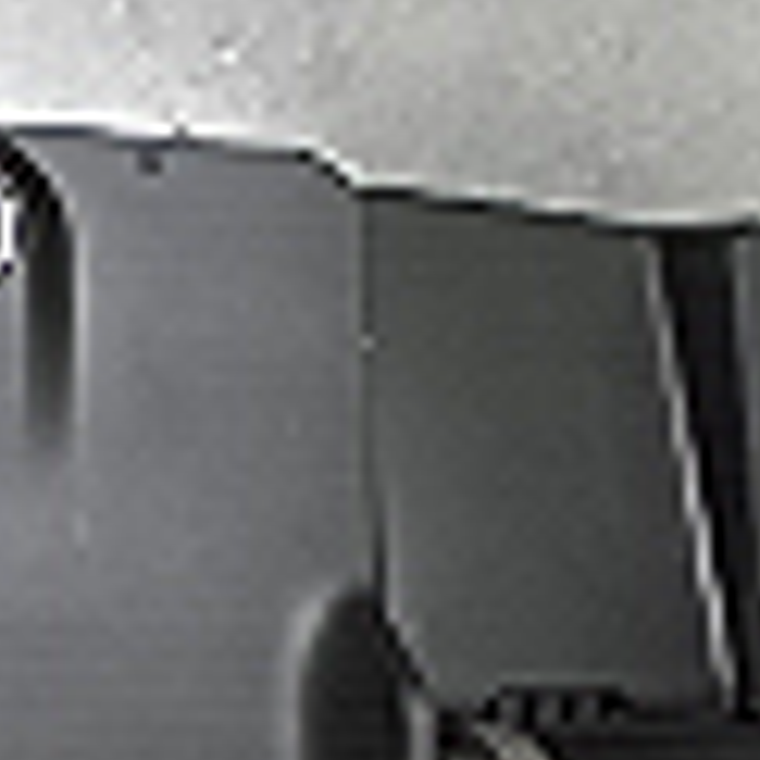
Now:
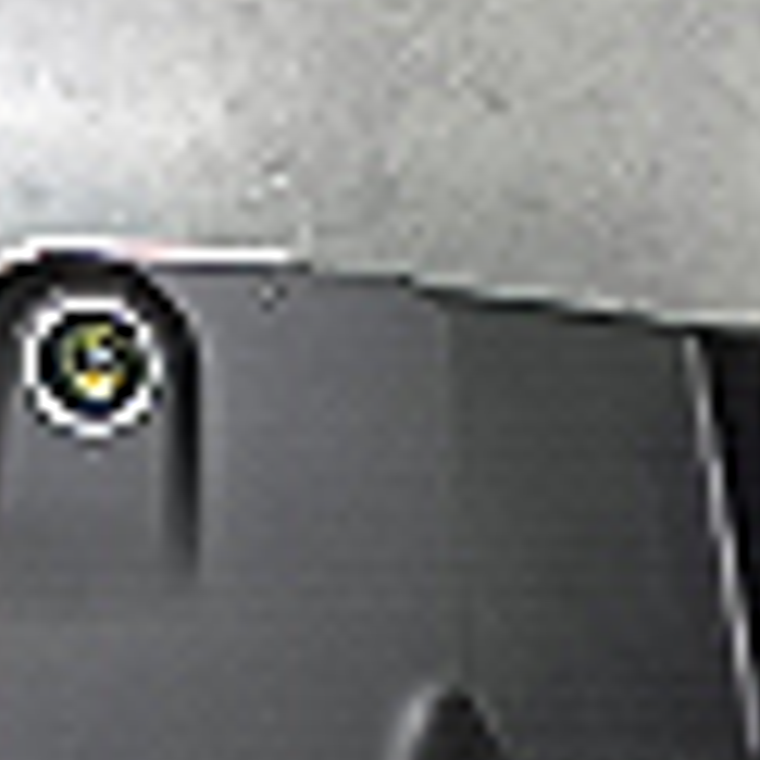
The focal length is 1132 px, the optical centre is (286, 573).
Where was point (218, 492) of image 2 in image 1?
[87, 369]
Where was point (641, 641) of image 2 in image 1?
[587, 553]
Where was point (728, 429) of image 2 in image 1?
[688, 327]
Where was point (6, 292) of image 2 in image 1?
out of view
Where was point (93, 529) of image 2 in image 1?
out of view
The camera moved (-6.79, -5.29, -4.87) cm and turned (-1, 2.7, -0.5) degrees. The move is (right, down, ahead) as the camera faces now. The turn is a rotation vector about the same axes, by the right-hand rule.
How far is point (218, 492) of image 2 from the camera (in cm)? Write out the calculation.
Same point in image 1: (87, 369)
Lens distortion: small
With the camera's turn undone = (87, 369) rotated by (1, -2.7, 0.5) degrees = (33, 345)
Disparity in x = 33 - 218 = -185 px
Pixels from centre = 33 - 286 = -253 px
Depth = (focal length · move right - pixels from centre · move ahead) / disparity = (1132 · (-6.79) - (-253) · (-4.87)) / (-185) = (-7686.28 - 1232.11) / (-185) = -8918.39 / (-185) = 48.2 cm
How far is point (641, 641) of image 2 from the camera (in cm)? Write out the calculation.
Same point in image 1: (587, 553)
Lens distortion: small
With the camera's turn undone = (587, 553) rotated by (1, -2.7, 0.5) degrees = (531, 536)
Disparity in x = 531 - 641 = -110 px
Pixels from centre = 531 - 286 = 245 px
Depth = (focal length · move right - pixels from centre · move ahead) / disparity = (1132 · (-6.79) - 245 · (-4.87)) / (-110) = (-7686.28 - (-1193.15)) / (-110) = -6493.13 / (-110) = 59.0 cm
